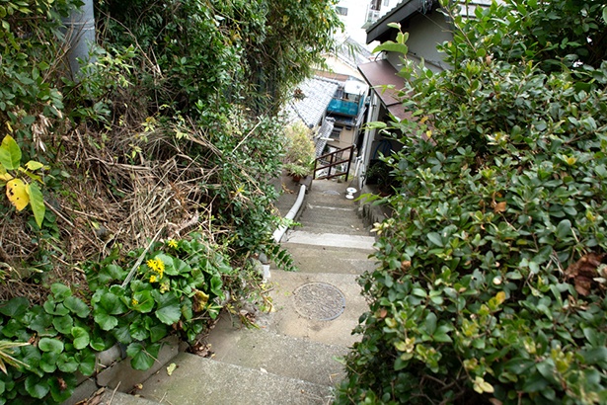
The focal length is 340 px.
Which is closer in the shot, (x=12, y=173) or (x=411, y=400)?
(x=411, y=400)

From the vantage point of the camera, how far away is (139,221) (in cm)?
269

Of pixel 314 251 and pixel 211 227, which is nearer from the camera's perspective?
pixel 211 227

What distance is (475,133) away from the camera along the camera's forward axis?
5.82 ft

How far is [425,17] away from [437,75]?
6.87 meters

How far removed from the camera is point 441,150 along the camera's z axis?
1783 mm

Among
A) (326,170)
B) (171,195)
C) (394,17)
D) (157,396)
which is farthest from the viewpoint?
(326,170)

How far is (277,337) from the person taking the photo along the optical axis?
2.99m

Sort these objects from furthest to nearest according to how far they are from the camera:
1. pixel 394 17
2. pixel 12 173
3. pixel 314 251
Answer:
pixel 394 17
pixel 314 251
pixel 12 173

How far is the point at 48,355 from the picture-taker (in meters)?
1.64

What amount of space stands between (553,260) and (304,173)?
33.3 feet

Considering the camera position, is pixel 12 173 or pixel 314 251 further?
pixel 314 251

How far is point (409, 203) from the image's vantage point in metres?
1.55

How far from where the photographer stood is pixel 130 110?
3.23m

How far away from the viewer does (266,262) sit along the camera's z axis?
4863mm

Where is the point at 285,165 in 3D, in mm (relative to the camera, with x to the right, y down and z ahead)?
(-530, -1104, 10008)

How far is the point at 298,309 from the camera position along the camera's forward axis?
423 cm

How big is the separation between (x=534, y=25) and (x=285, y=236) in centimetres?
548

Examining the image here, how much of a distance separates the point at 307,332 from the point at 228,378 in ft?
5.64

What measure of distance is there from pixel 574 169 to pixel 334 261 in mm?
4690

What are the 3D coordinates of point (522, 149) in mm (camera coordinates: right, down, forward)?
(1035, -250, 1586)

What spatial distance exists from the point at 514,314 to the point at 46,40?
2779 mm

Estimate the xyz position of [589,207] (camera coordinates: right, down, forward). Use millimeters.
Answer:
(996, 19, 1168)
